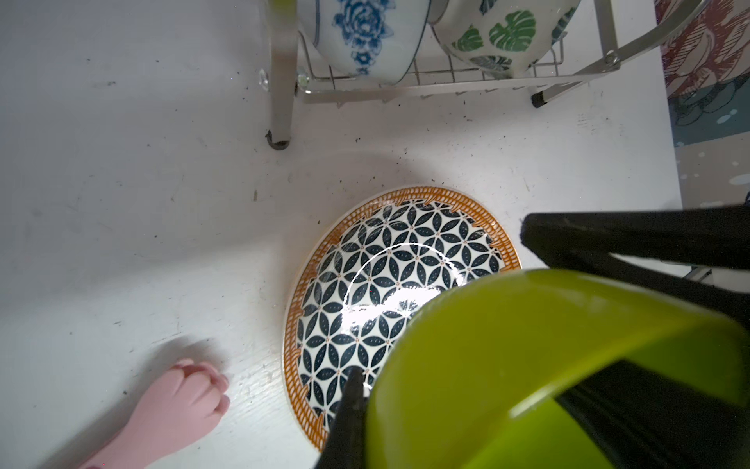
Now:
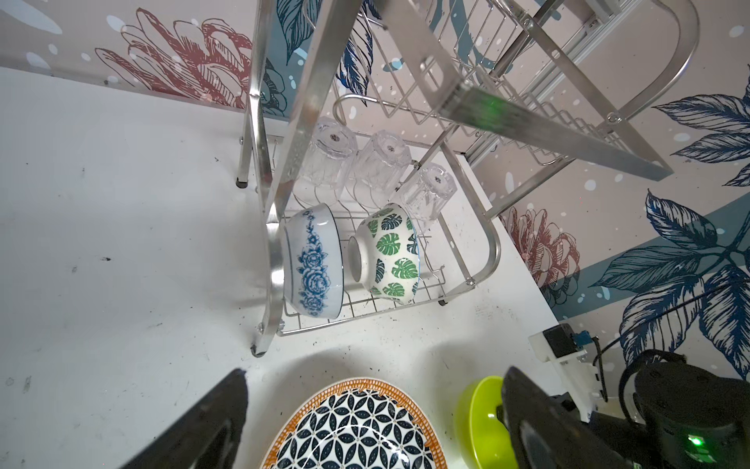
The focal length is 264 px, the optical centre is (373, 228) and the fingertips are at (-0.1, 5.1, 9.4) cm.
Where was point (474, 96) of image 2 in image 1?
out of view
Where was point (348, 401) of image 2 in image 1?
[408, 214]
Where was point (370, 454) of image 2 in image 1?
[430, 274]
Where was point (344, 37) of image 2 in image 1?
out of view
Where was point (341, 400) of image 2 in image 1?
[400, 213]
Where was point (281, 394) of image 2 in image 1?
[317, 199]
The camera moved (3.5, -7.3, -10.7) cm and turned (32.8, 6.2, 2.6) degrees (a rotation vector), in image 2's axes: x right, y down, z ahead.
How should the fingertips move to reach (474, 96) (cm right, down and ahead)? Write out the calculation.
Same point in image 1: out of view, so can't triangulate
Depth by eye ~ 8.0 cm
Right of the camera ~ 3.1 cm
Down from the camera ~ -3.7 cm
Offset = (right, down, depth) - fingertips = (3.1, -3.7, 8.0) - (-0.1, 5.1, 9.4) = (3.2, -8.8, -1.4) cm
Between the fingers? no
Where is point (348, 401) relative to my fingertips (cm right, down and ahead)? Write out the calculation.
Same point in image 1: (408, 214)
Lens distortion: small
Without the rotation = (408, 214) rotated by (-32.8, -6.2, -2.6) degrees = (385, 377)
Parallax in x = 385 - 348 = 37 px
Pixels from centre = 385 - 373 = 12 px
Depth = (focal length * move right - pixels from centre * move ahead) / parallax = (264 * 3.5 - 12 * (-10.7)) / 37 = (924 - (-128.4)) / 37 = 1052.4 / 37 = 28.4 cm
Right of the camera ~ -2.7 cm
Down from the camera ~ 17.4 cm
Offset = (right, down, depth) - fingertips = (-2.7, 17.4, 28.4) - (-0.1, 5.1, 9.4) = (-2.6, 12.3, 19.0) cm
Between the fingers? no
